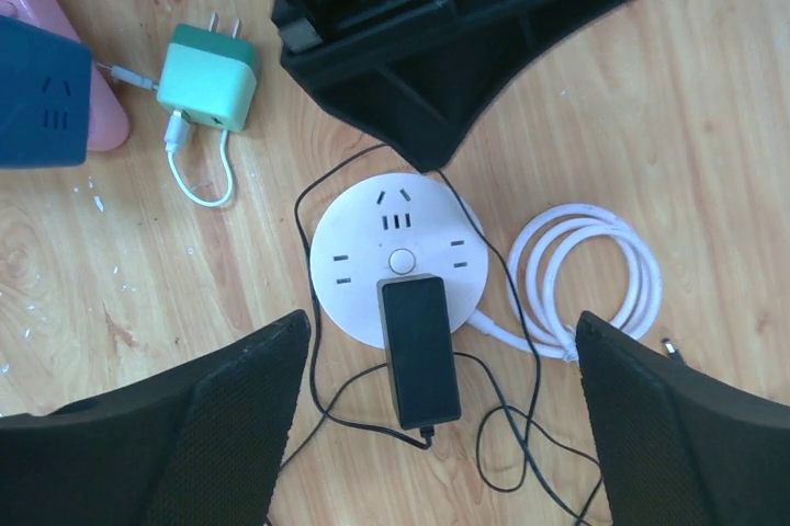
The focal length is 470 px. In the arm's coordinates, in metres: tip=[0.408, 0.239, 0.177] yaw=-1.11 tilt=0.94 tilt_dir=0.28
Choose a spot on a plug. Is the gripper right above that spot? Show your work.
Plug: at (207, 81)
Spot straight below the gripper: (411, 309)
Offset right in the image ≈ -0.103 m
Offset up in the image ≈ 0.118 m
Image right, in the arm's axes = (cos(yaw), sin(yaw)) = (cos(-1.11), sin(-1.11)) = (0.445, -0.896)
Image up, in the arm's axes = (-sin(yaw), cos(yaw)) = (0.896, 0.445)
Move = offset right × image right + offset up × image up = -0.103 × (0.445, -0.896) + 0.118 × (0.896, 0.445) = (0.060, 0.145) m
New position = tip + move = (0.408, 0.239) + (0.060, 0.145) = (0.468, 0.384) m
Length of the move = √(0.060² + 0.145²) = 0.157 m
Lined up (within 0.02 m)? 0.157 ≥ 0.02, so no
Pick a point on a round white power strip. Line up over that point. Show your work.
Round white power strip: at (395, 232)
Spot straight below the gripper: (411, 309)
Offset right in the image ≈ -0.003 m
Offset up in the image ≈ 0.041 m
Image right, in the arm's axes = (cos(yaw), sin(yaw)) = (cos(-1.11), sin(-1.11)) = (0.445, -0.896)
Image up, in the arm's axes = (-sin(yaw), cos(yaw)) = (0.896, 0.445)
Move = offset right × image right + offset up × image up = -0.003 × (0.445, -0.896) + 0.041 × (0.896, 0.445) = (0.035, 0.021) m
New position = tip + move = (0.408, 0.239) + (0.035, 0.021) = (0.443, 0.260) m
Length of the move = √(0.035² + 0.021²) = 0.041 m
Lined up already (within 0.02 m)? 0.041 ≥ 0.02, so no
